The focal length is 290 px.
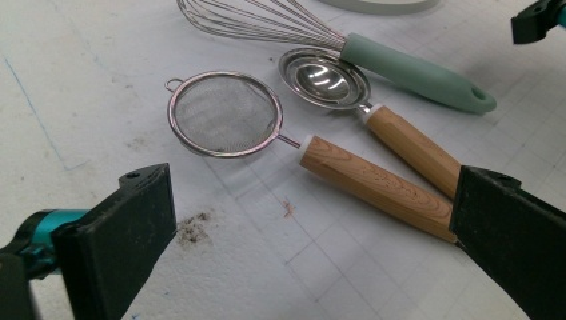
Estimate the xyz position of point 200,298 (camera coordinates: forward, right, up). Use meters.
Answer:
(0.143, -0.041, -0.069)

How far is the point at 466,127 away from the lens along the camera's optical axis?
224 mm

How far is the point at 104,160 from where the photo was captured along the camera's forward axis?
0.592 ft

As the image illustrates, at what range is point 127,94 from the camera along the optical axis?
212 millimetres

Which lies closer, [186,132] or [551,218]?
[551,218]

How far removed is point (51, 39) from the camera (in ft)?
0.779

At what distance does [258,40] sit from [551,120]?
0.837 feet

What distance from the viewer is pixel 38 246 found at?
6.2cm

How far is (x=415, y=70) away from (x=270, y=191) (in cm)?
14.8

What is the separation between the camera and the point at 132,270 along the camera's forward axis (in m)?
0.069

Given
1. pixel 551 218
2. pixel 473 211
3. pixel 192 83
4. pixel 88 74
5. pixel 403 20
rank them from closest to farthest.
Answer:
pixel 551 218, pixel 473 211, pixel 192 83, pixel 88 74, pixel 403 20

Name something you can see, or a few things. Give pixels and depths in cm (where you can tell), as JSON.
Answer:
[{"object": "small mesh strainer", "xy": [223, 114]}, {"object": "steel separator spoon", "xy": [323, 76], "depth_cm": 22.4}]

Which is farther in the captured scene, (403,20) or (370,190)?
(403,20)

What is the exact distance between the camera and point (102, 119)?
198 millimetres

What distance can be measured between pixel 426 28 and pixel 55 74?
13.23 inches

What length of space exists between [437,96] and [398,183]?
0.103 metres

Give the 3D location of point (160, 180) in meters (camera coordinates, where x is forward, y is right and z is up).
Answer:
(0.085, -0.036, -0.006)

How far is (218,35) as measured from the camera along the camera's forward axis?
25.9 cm
